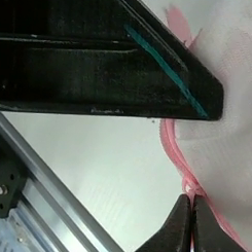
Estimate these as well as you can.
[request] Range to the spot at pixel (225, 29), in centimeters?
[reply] Roughly 14.4 centimeters.
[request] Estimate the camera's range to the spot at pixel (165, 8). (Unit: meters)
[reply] It's 0.298 meters away.
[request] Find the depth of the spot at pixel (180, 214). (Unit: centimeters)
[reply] I'd estimate 12.4 centimeters.
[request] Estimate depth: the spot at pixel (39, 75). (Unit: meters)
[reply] Around 0.150 meters.
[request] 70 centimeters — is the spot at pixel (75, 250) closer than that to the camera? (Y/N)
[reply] Y
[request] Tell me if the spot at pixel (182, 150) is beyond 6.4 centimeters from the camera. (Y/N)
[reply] Y
